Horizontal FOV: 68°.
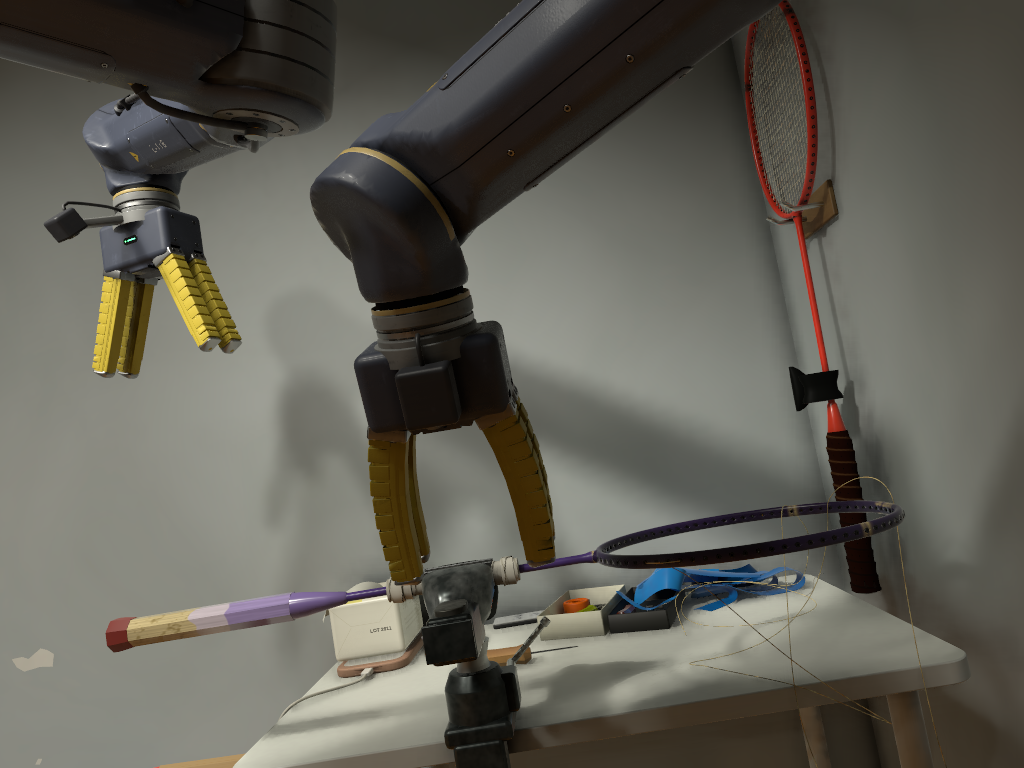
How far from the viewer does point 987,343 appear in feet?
1.936

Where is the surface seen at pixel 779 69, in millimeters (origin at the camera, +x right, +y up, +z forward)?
(300, 352, 855)

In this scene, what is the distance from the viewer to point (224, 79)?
492 millimetres

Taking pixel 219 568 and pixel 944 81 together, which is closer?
pixel 944 81

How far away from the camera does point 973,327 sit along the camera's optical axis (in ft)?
1.985

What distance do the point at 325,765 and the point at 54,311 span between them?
804 millimetres

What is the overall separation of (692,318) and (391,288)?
0.676m

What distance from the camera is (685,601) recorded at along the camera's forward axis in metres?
0.952

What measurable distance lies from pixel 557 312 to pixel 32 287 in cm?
75.3

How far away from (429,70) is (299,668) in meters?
0.851

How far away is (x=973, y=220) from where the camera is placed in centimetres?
58.0

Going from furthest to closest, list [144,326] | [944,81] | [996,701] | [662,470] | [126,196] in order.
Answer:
[662,470] → [144,326] → [126,196] → [996,701] → [944,81]

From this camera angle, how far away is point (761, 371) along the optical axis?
40.55 inches

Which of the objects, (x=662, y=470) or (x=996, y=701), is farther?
(x=662, y=470)

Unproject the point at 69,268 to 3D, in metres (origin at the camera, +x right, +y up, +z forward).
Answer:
(-0.634, 0.166, 1.094)

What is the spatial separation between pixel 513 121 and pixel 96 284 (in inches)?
36.44

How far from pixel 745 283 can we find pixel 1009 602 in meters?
0.531

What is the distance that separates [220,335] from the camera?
772 millimetres

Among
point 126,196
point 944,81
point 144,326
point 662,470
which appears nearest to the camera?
point 944,81

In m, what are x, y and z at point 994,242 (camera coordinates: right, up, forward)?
(0.354, 0.104, 0.559)

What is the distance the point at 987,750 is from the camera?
700 millimetres

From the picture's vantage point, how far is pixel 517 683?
24.29 inches
